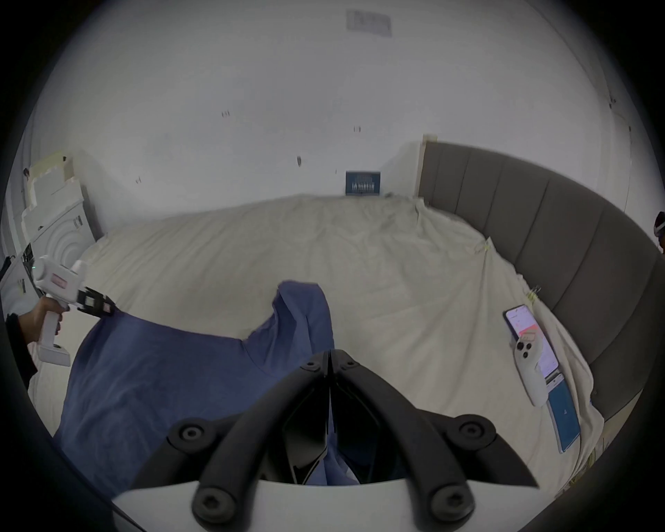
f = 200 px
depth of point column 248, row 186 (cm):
86.4
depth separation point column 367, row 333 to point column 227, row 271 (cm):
12.5
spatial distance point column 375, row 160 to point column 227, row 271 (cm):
83.5
